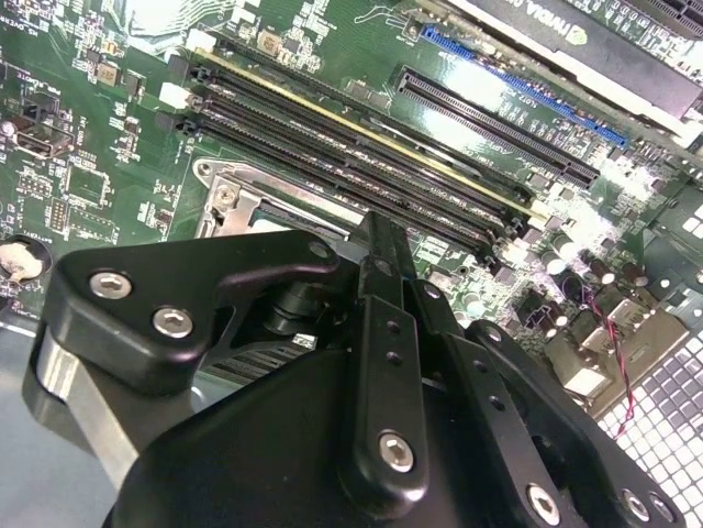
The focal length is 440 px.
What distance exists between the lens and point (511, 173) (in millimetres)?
187

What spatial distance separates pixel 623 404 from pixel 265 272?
0.623 feet

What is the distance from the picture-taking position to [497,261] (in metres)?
0.190

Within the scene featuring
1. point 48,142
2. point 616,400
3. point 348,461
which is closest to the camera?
point 348,461

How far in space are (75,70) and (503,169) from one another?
17.8cm

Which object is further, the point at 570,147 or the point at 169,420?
the point at 570,147

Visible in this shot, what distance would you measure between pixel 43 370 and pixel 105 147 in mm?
139

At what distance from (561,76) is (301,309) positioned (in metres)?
0.084

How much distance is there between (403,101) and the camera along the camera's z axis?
0.565ft

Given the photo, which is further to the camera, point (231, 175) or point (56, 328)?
point (231, 175)

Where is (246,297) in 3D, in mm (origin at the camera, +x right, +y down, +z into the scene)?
(-22, 8, 93)

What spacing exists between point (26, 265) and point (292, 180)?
136 millimetres

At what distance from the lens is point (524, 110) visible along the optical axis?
0.567 ft

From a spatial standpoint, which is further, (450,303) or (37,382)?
(450,303)

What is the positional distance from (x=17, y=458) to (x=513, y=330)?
0.251 m

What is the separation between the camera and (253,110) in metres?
0.172

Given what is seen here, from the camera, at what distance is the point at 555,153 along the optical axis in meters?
0.171

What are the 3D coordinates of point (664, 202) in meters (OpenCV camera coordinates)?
(0.141, -0.026, 0.193)

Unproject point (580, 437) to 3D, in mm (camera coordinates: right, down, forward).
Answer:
(48, 37, 90)

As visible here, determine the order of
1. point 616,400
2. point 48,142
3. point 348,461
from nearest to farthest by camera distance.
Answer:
1. point 348,461
2. point 48,142
3. point 616,400

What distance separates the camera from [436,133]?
178 mm

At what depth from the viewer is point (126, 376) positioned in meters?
0.067

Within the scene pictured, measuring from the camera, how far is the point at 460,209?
192 mm
